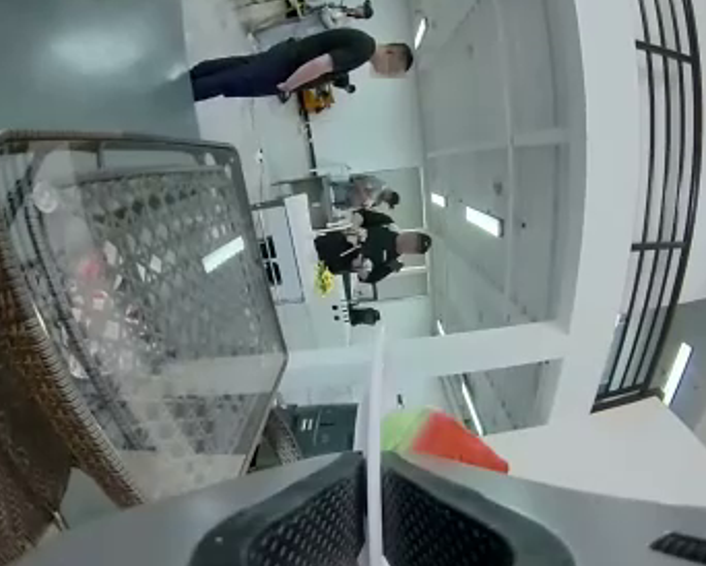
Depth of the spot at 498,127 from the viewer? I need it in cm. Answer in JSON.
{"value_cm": 302.0}
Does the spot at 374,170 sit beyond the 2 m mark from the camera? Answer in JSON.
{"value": true}
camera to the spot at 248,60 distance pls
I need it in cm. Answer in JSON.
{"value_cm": 164.9}
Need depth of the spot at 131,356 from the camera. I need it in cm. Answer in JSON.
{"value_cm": 33.0}
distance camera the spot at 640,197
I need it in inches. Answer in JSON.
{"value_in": 67.6}
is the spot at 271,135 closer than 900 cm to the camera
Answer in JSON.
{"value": true}
